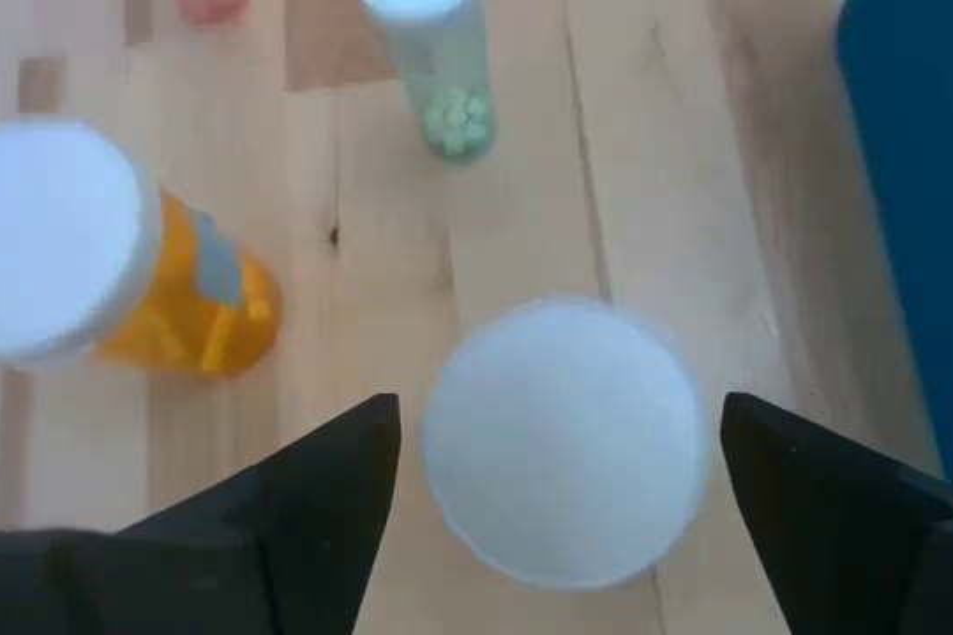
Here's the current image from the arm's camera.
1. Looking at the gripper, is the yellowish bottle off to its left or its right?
left
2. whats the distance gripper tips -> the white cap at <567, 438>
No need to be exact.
about 20 millimetres
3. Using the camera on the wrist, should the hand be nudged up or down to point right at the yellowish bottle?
up
